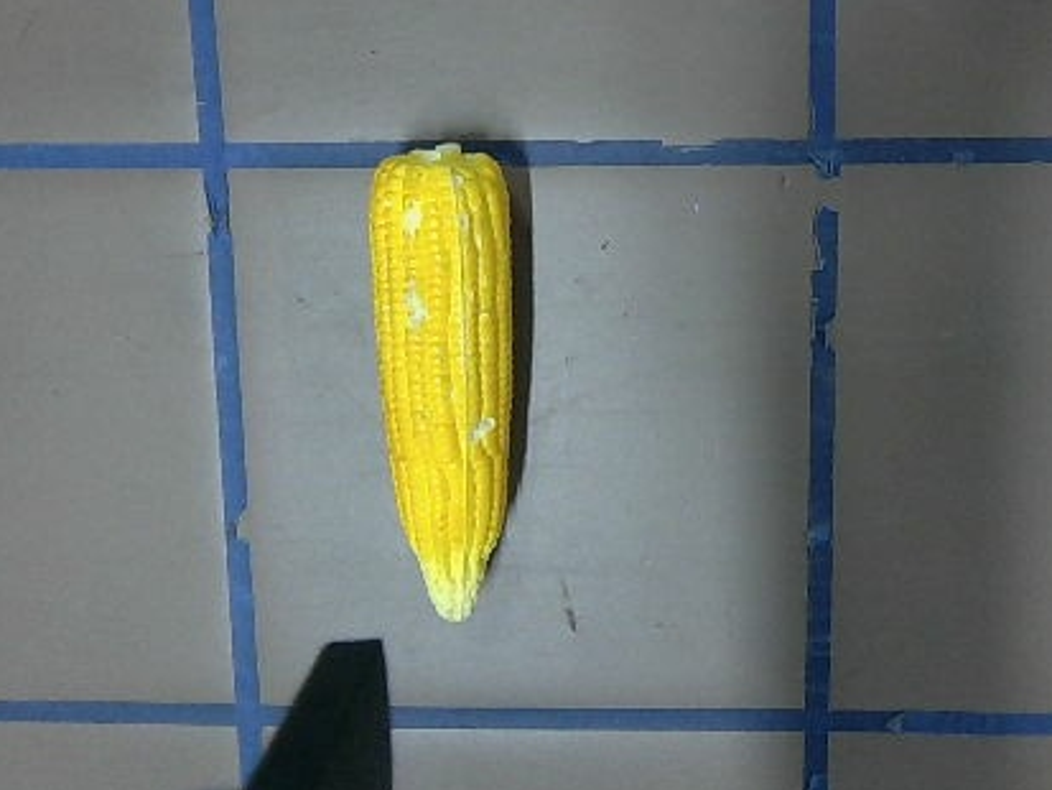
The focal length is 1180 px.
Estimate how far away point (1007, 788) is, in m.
0.497
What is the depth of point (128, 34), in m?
0.457
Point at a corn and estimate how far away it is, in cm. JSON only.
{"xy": [439, 210], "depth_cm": 41.8}
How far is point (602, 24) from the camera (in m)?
0.451
